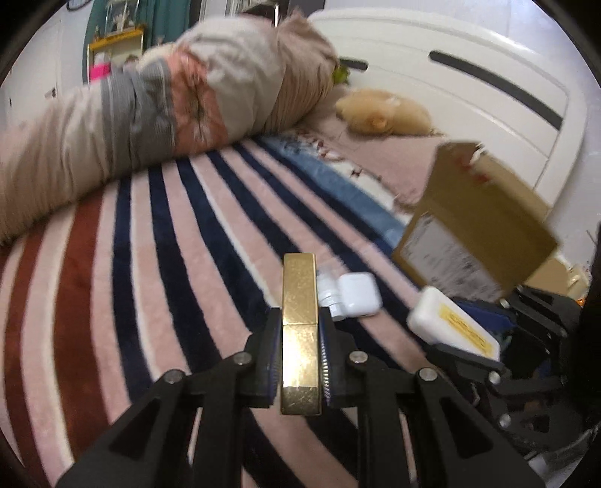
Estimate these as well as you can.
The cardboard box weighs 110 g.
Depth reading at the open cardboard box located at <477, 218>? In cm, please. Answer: 16.5
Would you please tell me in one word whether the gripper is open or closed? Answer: Closed
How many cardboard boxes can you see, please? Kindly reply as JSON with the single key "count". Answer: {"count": 1}
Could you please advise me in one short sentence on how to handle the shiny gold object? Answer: Grip it gently by its sides so that its shiny surface doesn't get scratched.
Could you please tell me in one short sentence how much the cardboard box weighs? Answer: The cardboard box weighs 110 g.
